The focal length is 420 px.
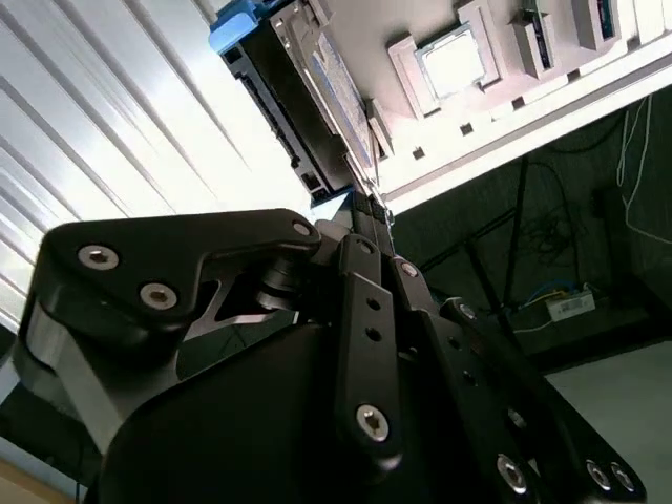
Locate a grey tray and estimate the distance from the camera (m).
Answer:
(494, 105), 0.298 m

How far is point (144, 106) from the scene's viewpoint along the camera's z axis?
0.31m

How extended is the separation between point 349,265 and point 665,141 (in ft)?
4.78

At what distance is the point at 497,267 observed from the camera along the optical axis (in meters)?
1.37

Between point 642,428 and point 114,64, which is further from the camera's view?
point 642,428

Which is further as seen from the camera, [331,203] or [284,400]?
[331,203]

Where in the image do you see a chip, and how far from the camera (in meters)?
(454, 62), 0.271 meters

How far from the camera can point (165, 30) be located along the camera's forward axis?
280 millimetres

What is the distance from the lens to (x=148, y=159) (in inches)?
13.04

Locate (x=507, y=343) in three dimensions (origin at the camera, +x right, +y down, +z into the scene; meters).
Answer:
(0.048, 0.026, 0.114)

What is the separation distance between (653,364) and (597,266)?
1.587 ft

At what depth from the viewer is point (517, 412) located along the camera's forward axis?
0.321 feet

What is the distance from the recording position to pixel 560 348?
1.62 meters

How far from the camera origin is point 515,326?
1.56 m

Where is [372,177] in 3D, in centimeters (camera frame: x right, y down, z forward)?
(1.7, -3.3, 18.9)

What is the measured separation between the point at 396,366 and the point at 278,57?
115 millimetres

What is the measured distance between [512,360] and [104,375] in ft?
0.30

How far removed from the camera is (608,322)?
1.54 m

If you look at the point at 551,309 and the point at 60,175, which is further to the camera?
the point at 551,309

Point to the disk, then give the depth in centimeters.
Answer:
[281, 105], 15.5 centimeters
